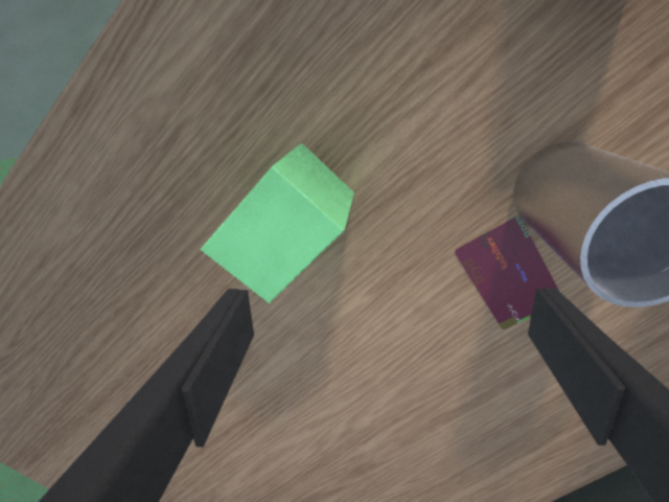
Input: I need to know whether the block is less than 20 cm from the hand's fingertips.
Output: yes
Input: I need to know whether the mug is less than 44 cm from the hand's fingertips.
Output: yes
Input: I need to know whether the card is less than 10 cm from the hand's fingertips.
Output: no
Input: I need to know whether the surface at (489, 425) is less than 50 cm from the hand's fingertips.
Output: yes
